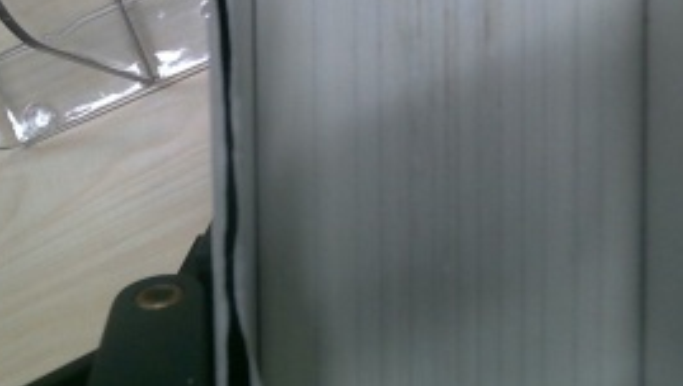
What depth would a depth sensor at the camera report for point (199, 41) in mm?
The scene depth at point (199, 41) is 269 mm.
Depth order question: does point (130, 333) come after point (67, 219) going away from the camera? Write 1 for yes and 0 for no.
0
Kindly provide the distance between point (199, 41) and point (130, 333). (Unit: mm)
Point (199, 41) and point (130, 333) are 225 mm apart.
How far back from the lens is point (19, 321) in mm?
Seen from the camera, point (19, 321) lies at a depth of 282 mm.
